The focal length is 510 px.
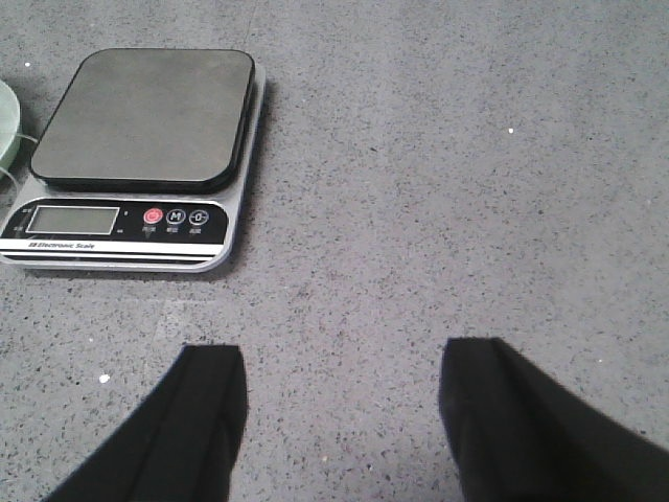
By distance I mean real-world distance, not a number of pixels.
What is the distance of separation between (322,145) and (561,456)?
34.0 centimetres

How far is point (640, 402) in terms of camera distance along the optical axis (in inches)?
10.81

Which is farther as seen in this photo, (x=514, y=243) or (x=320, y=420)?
(x=514, y=243)

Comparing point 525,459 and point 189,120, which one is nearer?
point 525,459

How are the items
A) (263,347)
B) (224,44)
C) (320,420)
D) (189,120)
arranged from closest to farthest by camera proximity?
(320,420)
(263,347)
(189,120)
(224,44)

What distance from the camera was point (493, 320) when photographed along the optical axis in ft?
0.999

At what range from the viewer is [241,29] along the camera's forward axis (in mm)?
492

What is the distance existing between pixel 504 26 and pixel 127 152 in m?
0.358

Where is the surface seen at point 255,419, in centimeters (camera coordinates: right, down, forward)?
(-4.0, 9.6, 27.4)

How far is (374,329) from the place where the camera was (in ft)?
0.993

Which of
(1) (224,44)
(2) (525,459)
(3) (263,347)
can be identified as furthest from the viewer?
(1) (224,44)

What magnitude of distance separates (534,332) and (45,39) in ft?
1.625

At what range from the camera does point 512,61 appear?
0.453 metres

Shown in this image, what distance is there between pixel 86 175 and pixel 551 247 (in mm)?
304

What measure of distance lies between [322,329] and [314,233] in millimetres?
71

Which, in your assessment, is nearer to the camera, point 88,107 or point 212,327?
point 212,327

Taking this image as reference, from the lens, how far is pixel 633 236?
33.8 centimetres

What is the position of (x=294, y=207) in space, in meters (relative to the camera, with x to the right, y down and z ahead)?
(-0.026, -0.022, 0.359)

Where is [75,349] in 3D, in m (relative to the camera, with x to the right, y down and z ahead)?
(-0.148, 0.064, 0.300)

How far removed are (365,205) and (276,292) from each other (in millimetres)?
90

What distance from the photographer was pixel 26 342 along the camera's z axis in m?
0.304

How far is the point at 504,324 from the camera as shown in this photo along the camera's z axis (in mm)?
303

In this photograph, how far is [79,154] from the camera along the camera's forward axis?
1.132 ft
